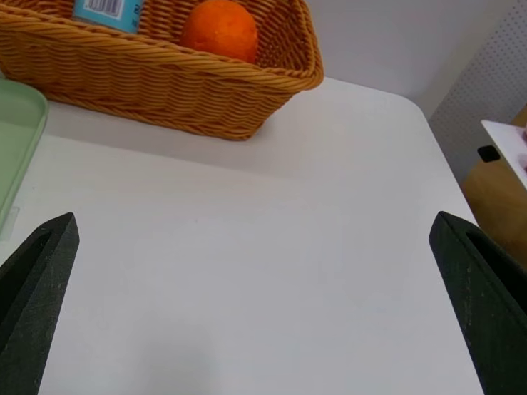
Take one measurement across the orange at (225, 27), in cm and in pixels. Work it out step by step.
Actual size ≈ 6.3 cm
Endpoints: (188, 19), (257, 35)
Size in the image = sqrt((257 - 188)^2 + (35 - 19)^2) = 71 px
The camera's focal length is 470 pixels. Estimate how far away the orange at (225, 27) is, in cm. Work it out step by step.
Distance = focal length * actual size / size in the image = 470 * 6.3 / 71 = 41.7 cm
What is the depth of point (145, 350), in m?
0.276
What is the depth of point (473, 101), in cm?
133.9
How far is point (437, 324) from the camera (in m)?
0.348
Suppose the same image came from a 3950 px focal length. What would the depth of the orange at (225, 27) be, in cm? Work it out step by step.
Distance = focal length * actual size / size in the image = 3950 * 6.3 / 71 = 350.5 cm
